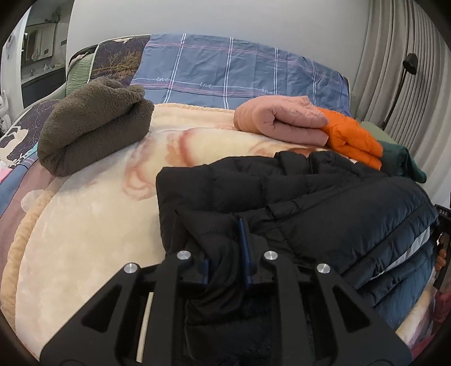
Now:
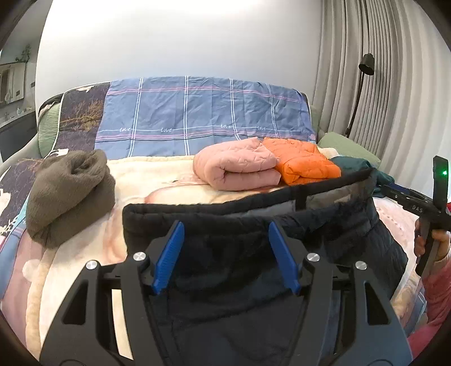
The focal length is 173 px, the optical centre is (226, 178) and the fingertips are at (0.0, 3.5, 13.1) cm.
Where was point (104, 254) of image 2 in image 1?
[125, 179]
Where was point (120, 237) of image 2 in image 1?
[149, 163]
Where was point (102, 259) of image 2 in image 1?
[121, 183]
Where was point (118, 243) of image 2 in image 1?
[145, 168]
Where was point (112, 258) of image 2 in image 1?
[135, 182]
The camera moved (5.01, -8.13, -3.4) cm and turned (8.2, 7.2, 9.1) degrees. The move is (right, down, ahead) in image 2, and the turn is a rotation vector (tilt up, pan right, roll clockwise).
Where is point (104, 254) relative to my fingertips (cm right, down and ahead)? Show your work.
Match in image 1: (125, 179)
Lens distortion: too large to triangulate
Depth by eye ≈ 23.3 cm
Right of the camera ≈ -22.0 cm
Down from the camera ≈ 13.8 cm
Offset = (right, down, depth) − fingertips = (-22.0, 13.8, 23.3) − (0.0, 3.5, 13.1) = (-22.0, 10.3, 10.2) cm
If I closed now, would that point be between the fingertips? no
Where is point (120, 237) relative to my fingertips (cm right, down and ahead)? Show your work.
Match in image 1: (149, 163)
Lens distortion: too large to triangulate
Depth by eye ≈ 27.5 cm
Right of the camera ≈ -20.4 cm
Down from the camera ≈ 11.4 cm
Offset = (right, down, depth) − fingertips = (-20.4, 11.4, 27.5) − (0.0, 3.5, 13.1) = (-20.4, 7.9, 14.4) cm
If I closed now, would that point be between the fingertips? no
